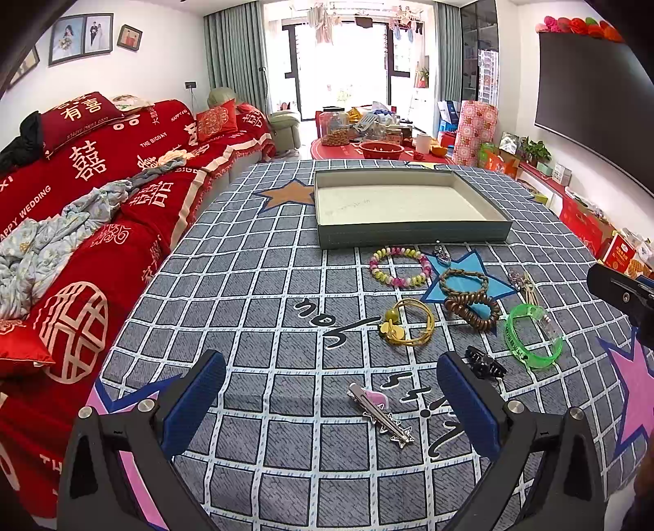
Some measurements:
Quick one: how much further out is pixel (463, 104) than pixel (402, 191)? Use a full sentence. Measured from the camera, pixel (463, 104) sits behind pixel (402, 191) by 150.0 cm.
Can you tell if pixel (341, 144) is more than 90 cm away from the camera? Yes
which one closer to camera, pixel (382, 450) or pixel (187, 311)? Use a full sentence. Comparing pixel (382, 450) and pixel (187, 311), the smaller distance from the camera belongs to pixel (382, 450).
please estimate depth for pixel (369, 411)
Use a full sentence. From the viewpoint of this photo, pixel (369, 411) is 16.2 cm away.
At what distance from the camera does pixel (529, 215) appear? Use a full sentence. Measured from the camera, pixel (529, 215) is 38.9 cm away.
How long would a straight line from pixel (402, 191) to pixel (187, 311) be? Use a full sentence. Pixel (402, 191) and pixel (187, 311) are 40.2 cm apart.
For the log: distance between pixel (463, 104) and pixel (529, 215)? Use a full sentence. distance from pixel (463, 104) to pixel (529, 215) is roughly 254.6 cm
